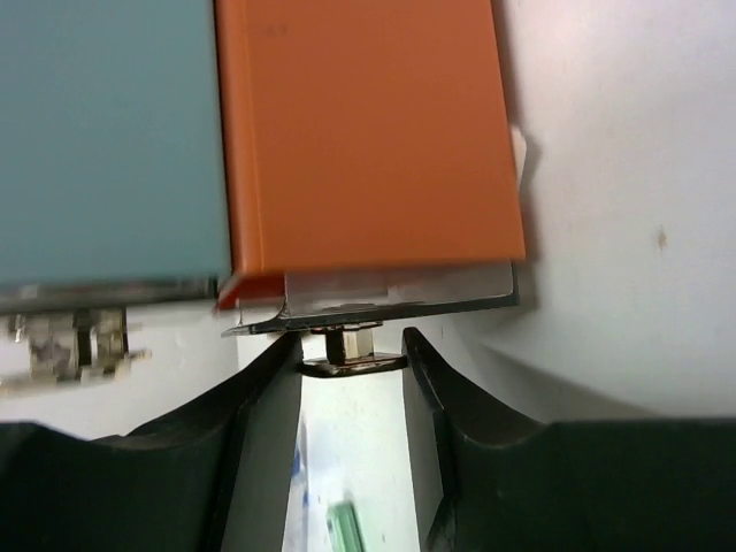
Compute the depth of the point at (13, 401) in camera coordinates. about 79.9 centimeters
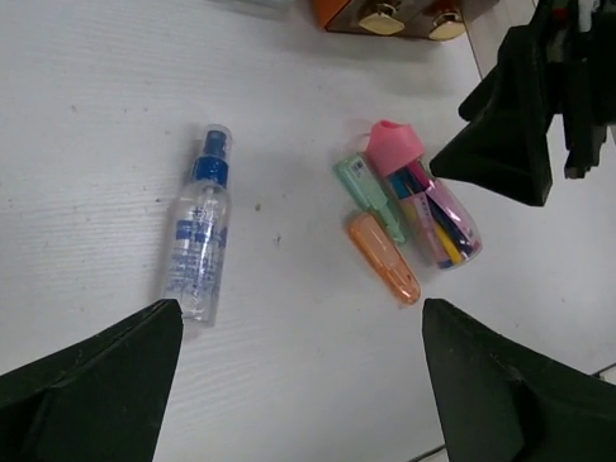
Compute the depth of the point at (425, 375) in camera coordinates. about 40.0 centimeters
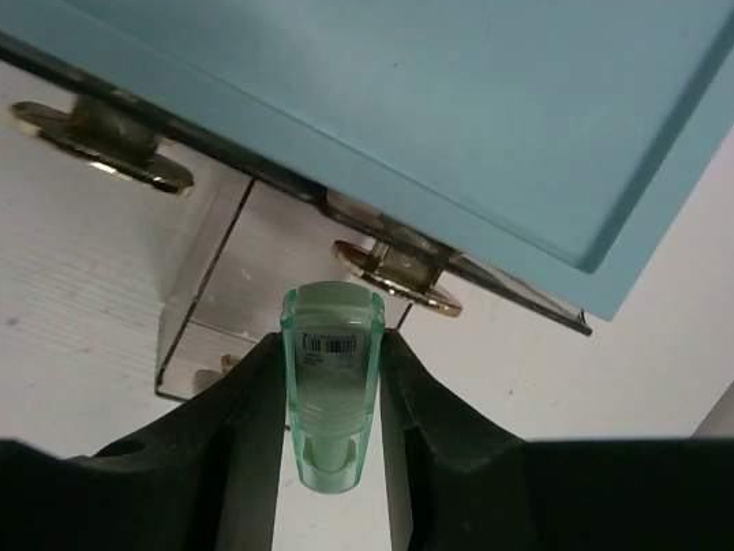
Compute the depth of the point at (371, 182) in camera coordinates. about 10.2 centimeters
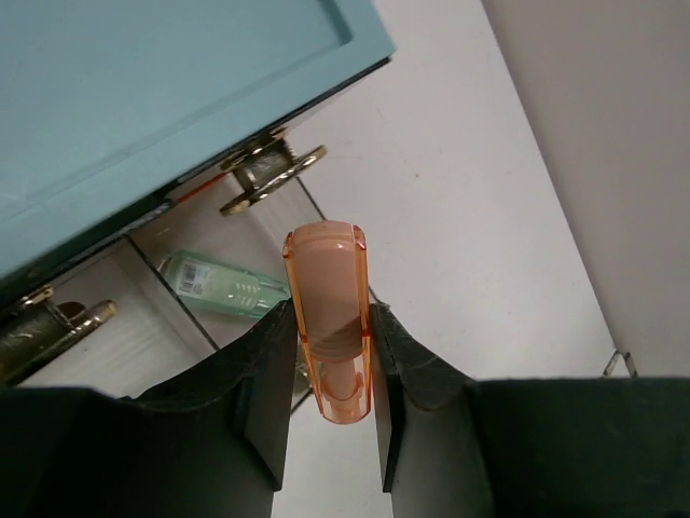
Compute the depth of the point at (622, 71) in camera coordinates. about 35.9 centimeters
